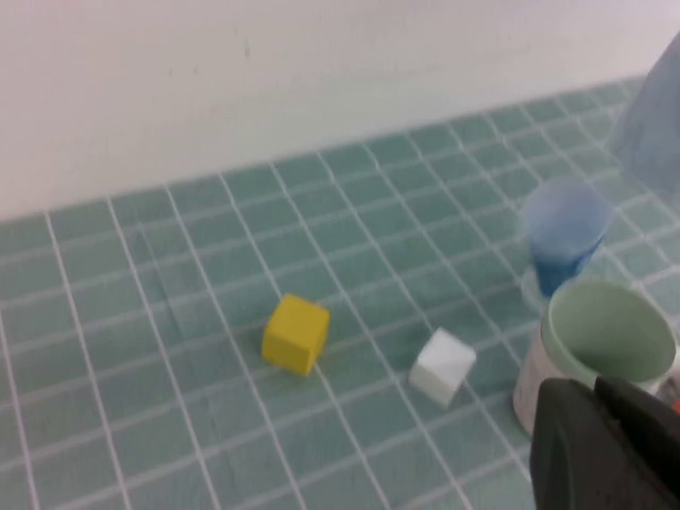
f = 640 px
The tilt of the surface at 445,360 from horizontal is 2°.
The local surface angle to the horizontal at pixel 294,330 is 2°.
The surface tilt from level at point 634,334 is 84°.
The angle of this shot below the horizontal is 48°.
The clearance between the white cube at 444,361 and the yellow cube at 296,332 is 64 mm.
